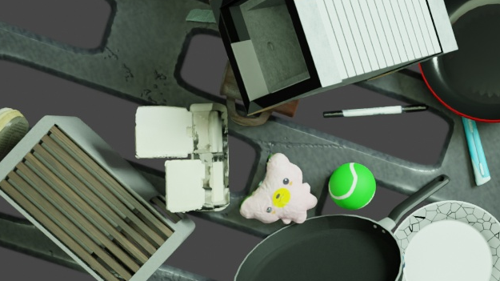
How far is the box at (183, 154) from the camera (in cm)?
95.1
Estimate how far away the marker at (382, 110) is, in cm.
104.3
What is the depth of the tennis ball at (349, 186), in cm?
102.1
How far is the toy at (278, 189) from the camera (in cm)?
102.3
